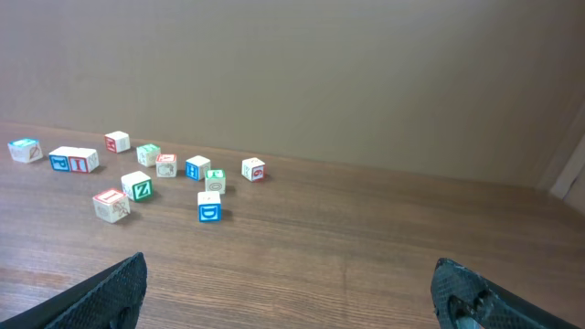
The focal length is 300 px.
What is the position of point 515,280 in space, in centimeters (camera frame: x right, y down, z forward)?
(27.6, 14.3, 35.9)

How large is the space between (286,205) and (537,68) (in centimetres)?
51.1

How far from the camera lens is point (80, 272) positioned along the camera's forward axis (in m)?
0.307

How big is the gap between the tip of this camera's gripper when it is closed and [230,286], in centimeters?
24.3

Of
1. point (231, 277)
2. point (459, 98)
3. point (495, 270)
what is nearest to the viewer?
point (231, 277)

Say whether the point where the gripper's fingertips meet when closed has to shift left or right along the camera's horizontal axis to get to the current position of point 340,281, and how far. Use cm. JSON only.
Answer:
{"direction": "right", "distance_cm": 5.7}

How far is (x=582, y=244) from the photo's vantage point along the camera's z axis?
44.2 cm

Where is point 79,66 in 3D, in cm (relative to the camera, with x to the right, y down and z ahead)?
(-41.4, -19.1, 57.6)

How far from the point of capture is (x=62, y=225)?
0.369 metres

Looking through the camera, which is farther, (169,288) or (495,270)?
(495,270)

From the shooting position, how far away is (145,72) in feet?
1.882

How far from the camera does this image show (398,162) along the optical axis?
2.043 ft

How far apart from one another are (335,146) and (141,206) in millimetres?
376

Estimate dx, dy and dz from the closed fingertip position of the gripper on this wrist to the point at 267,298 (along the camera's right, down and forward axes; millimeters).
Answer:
(-23, 103, 207)

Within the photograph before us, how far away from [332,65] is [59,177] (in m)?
0.494

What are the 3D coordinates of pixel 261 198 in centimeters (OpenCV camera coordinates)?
(-4.4, 5.6, 46.9)

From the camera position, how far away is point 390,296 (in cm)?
31.8

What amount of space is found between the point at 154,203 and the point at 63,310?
0.399 metres

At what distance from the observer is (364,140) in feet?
1.993

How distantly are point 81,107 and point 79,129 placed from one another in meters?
0.054

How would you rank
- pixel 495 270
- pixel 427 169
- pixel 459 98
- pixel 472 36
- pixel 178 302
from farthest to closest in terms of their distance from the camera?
pixel 427 169, pixel 459 98, pixel 472 36, pixel 495 270, pixel 178 302

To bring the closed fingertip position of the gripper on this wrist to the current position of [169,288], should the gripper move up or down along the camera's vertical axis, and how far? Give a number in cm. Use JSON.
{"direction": "down", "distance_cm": 9.3}

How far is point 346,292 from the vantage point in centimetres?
31.7

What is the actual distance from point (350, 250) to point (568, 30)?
20.96 inches

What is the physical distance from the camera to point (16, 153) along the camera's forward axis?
0.482 meters

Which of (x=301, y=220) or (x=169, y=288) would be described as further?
(x=301, y=220)

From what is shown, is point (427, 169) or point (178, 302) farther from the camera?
point (427, 169)
